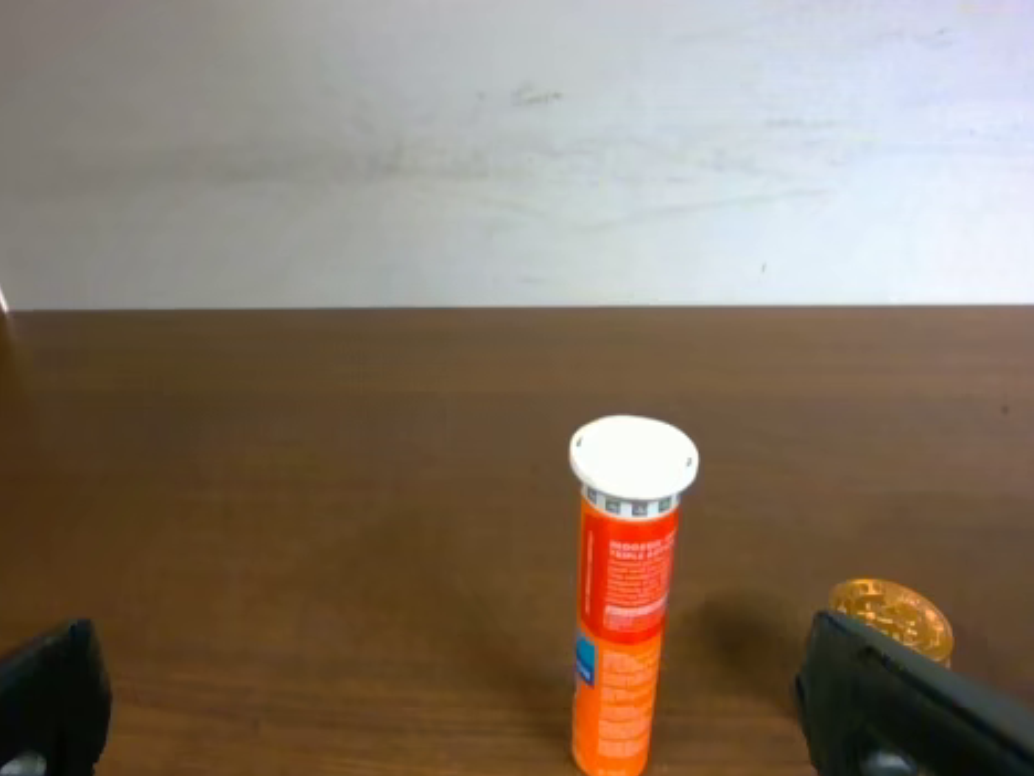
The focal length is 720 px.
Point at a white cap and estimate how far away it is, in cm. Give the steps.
Position in the image: (630, 454)
Opposite edges: (571, 458), (697, 458)
Span in pixels = 697 - 571 = 126 px
Real span ≈ 3.2 cm
Depth = focal length * real span / span in pixels = 720 * 3.2 / 126 = 18.3 cm
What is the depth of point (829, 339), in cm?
54.0
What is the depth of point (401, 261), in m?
0.624
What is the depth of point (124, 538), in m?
0.393
